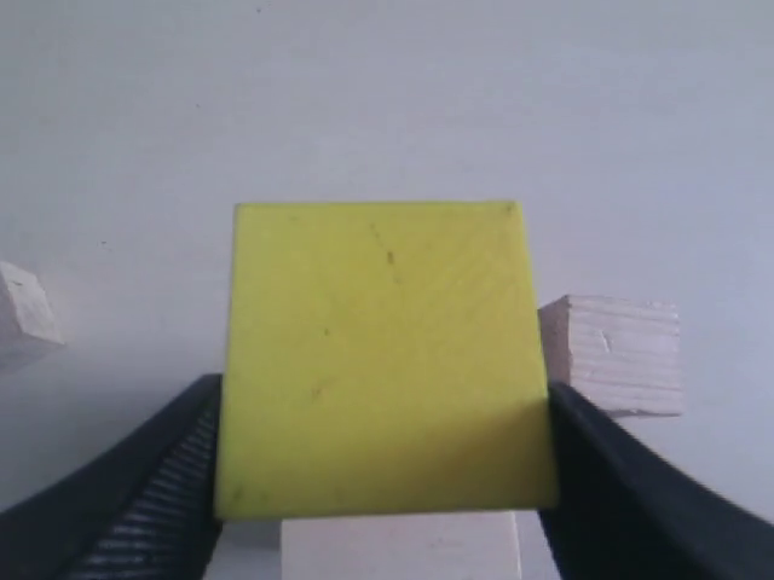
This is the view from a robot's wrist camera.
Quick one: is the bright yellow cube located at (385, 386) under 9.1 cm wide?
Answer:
Yes.
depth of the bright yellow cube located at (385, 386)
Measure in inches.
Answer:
About 3.9 in.
